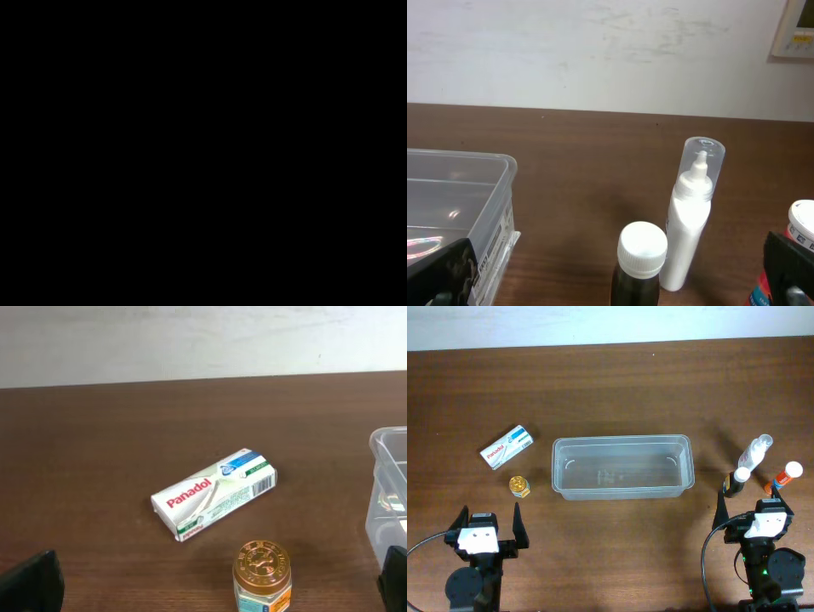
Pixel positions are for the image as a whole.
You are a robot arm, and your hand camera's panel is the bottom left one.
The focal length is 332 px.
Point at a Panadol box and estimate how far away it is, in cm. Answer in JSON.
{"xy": [215, 494], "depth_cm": 32.2}
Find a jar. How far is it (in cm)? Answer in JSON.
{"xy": [261, 582], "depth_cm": 21.6}
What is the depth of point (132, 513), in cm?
34.4
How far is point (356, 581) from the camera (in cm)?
26.6
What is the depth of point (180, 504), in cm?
31.1
